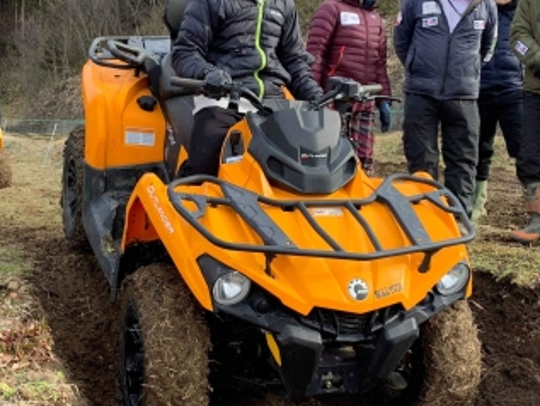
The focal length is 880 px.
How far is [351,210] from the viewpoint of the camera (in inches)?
123

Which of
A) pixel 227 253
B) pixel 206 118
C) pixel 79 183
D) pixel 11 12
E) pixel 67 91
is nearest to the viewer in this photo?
pixel 227 253

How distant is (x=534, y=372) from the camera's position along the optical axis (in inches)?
161

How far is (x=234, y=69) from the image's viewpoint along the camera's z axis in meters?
4.20

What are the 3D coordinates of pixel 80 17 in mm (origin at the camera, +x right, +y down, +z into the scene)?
(-7822, -7650, 35792)

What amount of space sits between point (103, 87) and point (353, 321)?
260 centimetres

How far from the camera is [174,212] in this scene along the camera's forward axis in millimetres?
3105

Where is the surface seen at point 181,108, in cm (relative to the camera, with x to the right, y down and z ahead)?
(-42, -45, 418)

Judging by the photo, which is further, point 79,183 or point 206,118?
point 79,183

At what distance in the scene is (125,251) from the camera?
12.1 feet

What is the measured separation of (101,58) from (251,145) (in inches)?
92.6

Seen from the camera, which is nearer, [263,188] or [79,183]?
[263,188]

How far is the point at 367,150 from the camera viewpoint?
5.78 meters

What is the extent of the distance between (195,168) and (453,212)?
44.9 inches

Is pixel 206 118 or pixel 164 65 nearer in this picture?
pixel 206 118

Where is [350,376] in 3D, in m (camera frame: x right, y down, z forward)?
(0.27, 0.59, 3.03)

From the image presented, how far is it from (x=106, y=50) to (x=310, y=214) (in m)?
2.91

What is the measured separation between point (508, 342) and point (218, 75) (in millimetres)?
2031

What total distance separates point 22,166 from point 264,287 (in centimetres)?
1346

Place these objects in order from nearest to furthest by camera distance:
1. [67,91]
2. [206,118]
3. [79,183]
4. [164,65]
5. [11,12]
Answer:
[206,118]
[164,65]
[79,183]
[67,91]
[11,12]

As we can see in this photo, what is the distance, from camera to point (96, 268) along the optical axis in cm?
538

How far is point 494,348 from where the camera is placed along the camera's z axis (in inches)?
172

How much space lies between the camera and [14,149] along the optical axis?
1998 cm
